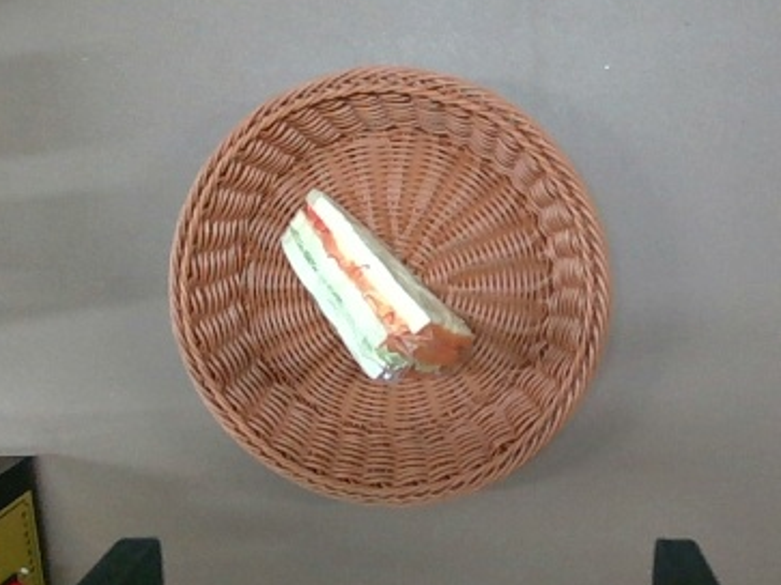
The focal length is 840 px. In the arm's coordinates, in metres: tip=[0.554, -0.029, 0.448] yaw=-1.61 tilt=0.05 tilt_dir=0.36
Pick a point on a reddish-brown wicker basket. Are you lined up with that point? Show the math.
Reddish-brown wicker basket: at (435, 162)
Where the gripper would land: (469, 290)
Error right in the image ≈ -0.023 m
Error up in the image ≈ 0.090 m
Image right, in the arm's axes = (cos(yaw), sin(yaw)) = (cos(-1.61), sin(-1.61)) = (-0.039, -0.999)
Image up, in the arm's axes = (-sin(yaw), cos(yaw)) = (0.999, -0.039)
Move = error right · image right + error up · image up = -0.023 · (-0.039, -0.999) + 0.090 · (0.999, -0.039) = (0.091, 0.019) m
Target = tip + move = (0.554, -0.029) + (0.091, 0.019) = (0.645, -0.010) m
Length of the move = √(0.091² + 0.019²) = 0.093 m
Lined up (within 0.02 m)? 0.093 ≥ 0.02, so no
